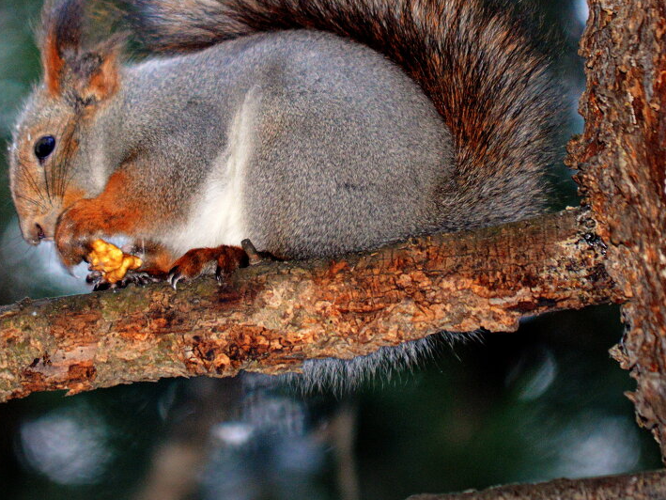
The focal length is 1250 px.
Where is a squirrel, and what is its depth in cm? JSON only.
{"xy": [270, 83], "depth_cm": 43.7}
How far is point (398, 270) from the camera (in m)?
0.359
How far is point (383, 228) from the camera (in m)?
0.417
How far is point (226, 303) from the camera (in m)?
0.371
